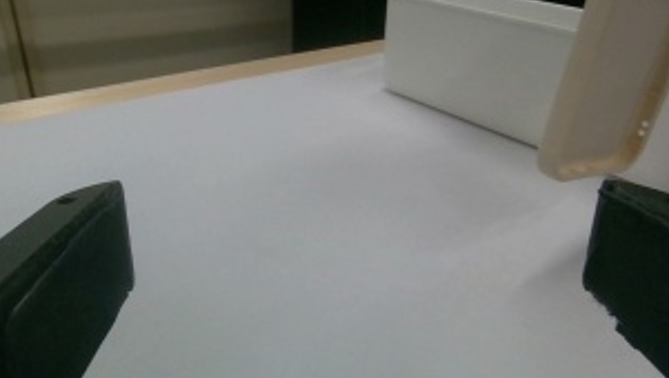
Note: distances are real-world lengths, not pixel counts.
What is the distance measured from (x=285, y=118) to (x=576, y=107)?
0.732ft

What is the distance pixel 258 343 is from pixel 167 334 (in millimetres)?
38

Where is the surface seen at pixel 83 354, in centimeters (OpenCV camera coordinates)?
(-3.9, 2.6, 7.3)

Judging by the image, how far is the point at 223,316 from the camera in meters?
0.21

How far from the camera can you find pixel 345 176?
0.33 m

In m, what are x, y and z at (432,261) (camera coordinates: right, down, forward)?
(0.051, 0.038, 0.259)

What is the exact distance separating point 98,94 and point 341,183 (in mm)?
277

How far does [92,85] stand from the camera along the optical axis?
56.67 inches

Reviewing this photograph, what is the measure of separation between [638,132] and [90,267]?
0.929 ft

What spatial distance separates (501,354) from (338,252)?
9.1cm

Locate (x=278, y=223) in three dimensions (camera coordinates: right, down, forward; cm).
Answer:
(-3.2, 1.9, 27.5)

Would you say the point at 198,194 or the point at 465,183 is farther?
the point at 465,183

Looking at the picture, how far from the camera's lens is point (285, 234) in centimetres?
26.6

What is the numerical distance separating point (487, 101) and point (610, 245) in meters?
0.34

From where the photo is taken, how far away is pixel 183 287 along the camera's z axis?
22.4cm

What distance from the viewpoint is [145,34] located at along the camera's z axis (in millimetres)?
1482

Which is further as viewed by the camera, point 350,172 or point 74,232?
point 350,172

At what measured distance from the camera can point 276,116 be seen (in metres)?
0.40

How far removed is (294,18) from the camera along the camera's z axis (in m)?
1.46

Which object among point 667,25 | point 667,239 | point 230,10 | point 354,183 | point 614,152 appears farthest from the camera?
point 230,10

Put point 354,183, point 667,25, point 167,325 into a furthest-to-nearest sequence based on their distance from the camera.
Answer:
point 354,183 → point 667,25 → point 167,325

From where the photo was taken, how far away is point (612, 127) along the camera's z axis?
258mm

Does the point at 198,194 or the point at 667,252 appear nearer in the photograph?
the point at 667,252
